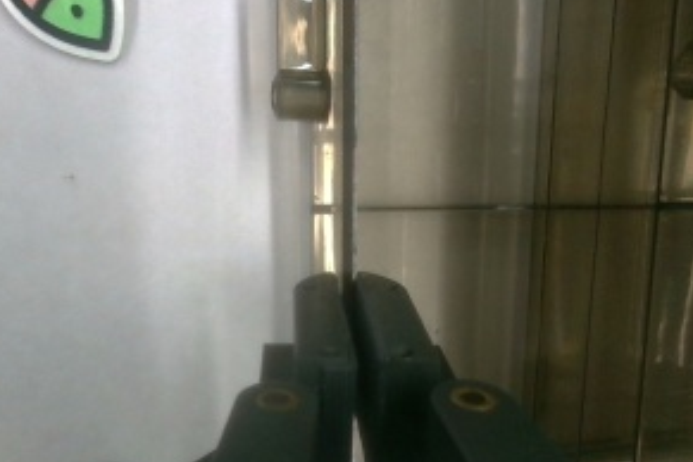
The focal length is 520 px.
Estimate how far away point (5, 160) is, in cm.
11.3
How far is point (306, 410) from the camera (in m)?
0.066
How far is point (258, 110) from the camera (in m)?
0.124
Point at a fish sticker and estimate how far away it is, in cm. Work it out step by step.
Pixel: (75, 22)
Edge pixels: (27, 28), (122, 28)
Span in pixels = 122 − 27 = 95 px
Actual span ≈ 1.9 cm
Distance from the camera = focal length × actual span ÷ span in pixels = 520 × 1.9 ÷ 95 = 10.4 cm
